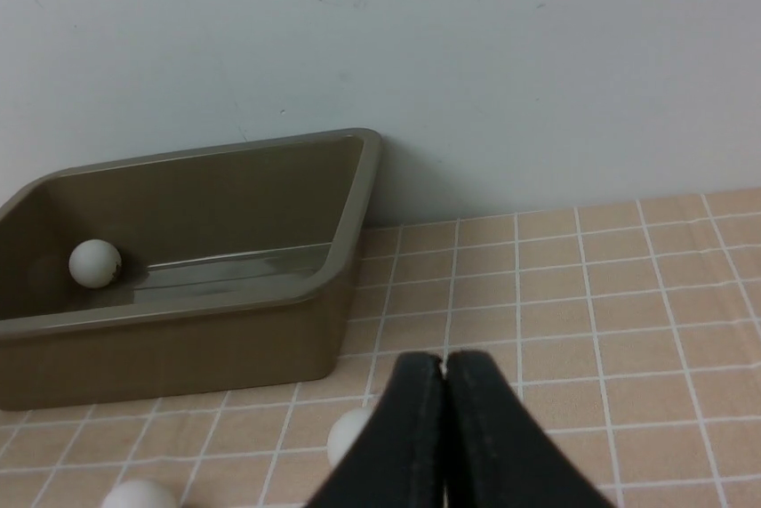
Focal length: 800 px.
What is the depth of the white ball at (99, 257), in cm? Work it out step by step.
True size ≈ 3.9 cm
Edges: (76, 281), (112, 245)
Size in pixels = √((112 − 76)² + (281 − 245)²) = 51 px
Distance = focal length × true size / size in pixels = 800 × 3.9 / 51 = 61.2 cm
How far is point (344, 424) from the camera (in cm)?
43.2
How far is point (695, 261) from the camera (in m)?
0.558
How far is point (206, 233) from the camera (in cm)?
67.7
